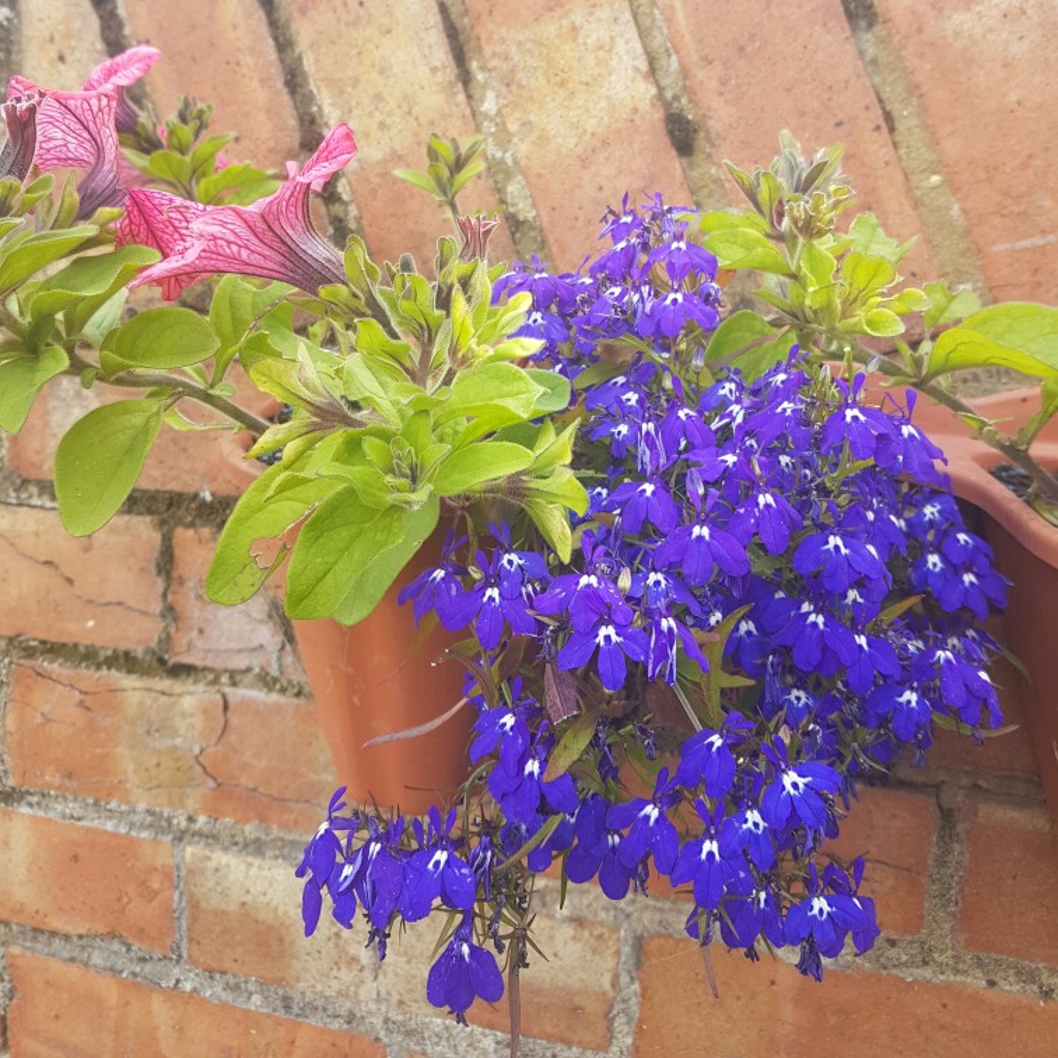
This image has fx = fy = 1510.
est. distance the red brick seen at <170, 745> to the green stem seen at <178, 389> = 283 mm
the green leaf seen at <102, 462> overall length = 53 mm
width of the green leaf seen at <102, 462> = 29 mm
